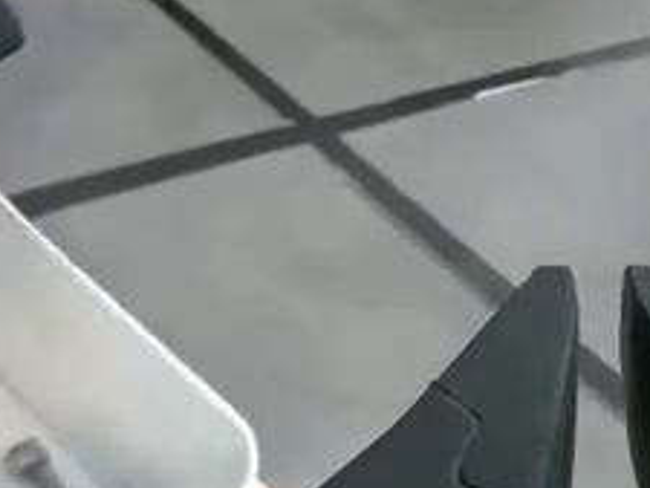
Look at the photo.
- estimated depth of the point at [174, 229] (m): 1.77
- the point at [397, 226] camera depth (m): 1.87
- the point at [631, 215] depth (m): 2.05
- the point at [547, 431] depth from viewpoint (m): 0.07
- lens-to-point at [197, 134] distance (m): 2.00
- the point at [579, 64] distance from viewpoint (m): 2.56
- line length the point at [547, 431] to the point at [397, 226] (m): 1.81
